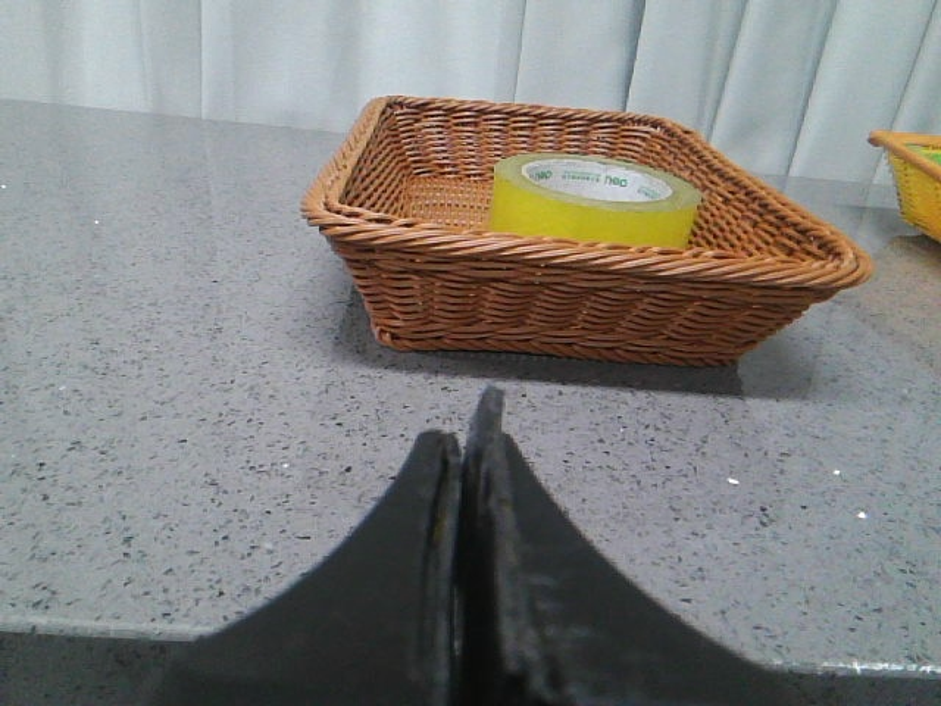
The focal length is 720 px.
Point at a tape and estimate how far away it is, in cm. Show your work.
Pixel: (577, 197)
Edge pixels: (494, 189), (696, 209)
Size in pixels = sqrt((696 - 494)^2 + (209 - 189)^2) = 203 px
Actual size ≈ 10.3 cm
Distance = focal length * actual size / size in pixels = 720 * 10.3 / 203 = 36.5 cm
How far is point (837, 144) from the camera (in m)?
0.774
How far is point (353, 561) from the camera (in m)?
0.078
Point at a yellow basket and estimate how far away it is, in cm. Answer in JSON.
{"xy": [916, 172], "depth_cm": 56.0}
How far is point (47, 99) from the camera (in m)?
0.740
